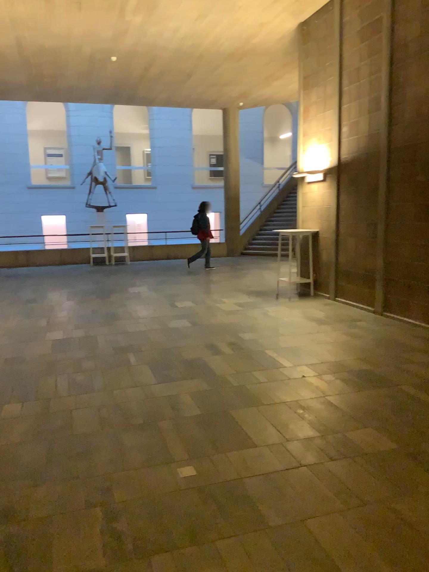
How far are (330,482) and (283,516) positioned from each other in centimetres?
42

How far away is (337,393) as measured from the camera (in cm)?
392

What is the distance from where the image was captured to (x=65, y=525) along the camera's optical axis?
7.70 feet

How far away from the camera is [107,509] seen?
247cm

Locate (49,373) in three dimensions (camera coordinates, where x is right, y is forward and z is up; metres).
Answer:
(-1.56, 4.49, -0.89)

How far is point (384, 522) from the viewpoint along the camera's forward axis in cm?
231

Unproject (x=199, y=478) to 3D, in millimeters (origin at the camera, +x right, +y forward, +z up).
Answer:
(-85, 2730, -1144)

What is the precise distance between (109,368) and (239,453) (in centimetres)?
201

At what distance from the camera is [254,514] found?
94.4 inches

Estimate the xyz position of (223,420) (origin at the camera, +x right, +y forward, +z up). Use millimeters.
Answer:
(73, 3479, -1031)

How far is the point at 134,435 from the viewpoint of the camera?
10.7ft

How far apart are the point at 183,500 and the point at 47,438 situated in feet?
4.03

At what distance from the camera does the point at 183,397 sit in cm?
391

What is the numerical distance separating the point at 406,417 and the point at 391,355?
147cm

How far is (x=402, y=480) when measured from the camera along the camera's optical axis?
265cm

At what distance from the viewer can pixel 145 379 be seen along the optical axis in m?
4.33
